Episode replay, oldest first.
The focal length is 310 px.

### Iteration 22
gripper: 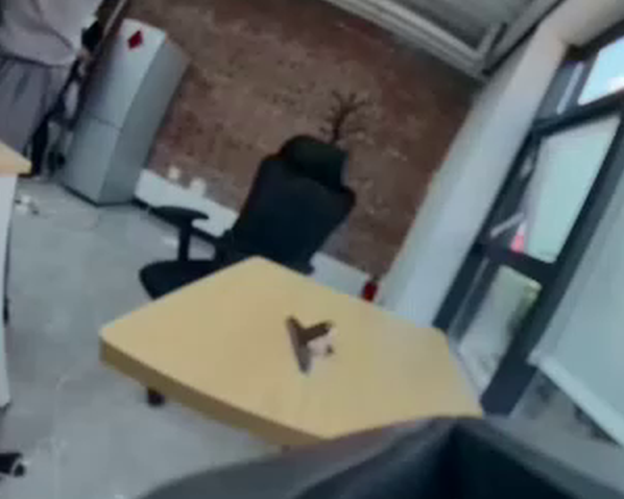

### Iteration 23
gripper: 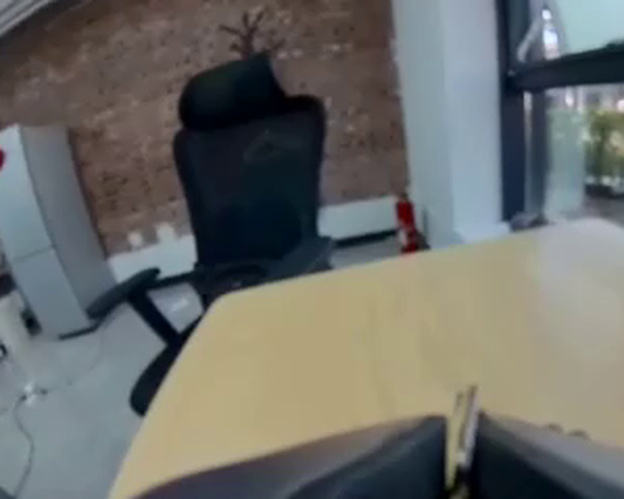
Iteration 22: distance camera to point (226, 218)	331 cm.
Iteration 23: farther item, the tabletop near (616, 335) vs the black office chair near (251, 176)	The black office chair.
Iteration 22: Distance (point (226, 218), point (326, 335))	288 cm.
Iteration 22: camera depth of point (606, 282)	71 cm.
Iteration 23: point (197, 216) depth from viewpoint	106 cm.
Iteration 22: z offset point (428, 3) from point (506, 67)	49 cm.
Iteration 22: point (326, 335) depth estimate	60 cm.
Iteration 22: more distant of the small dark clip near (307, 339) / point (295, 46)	Point (295, 46).
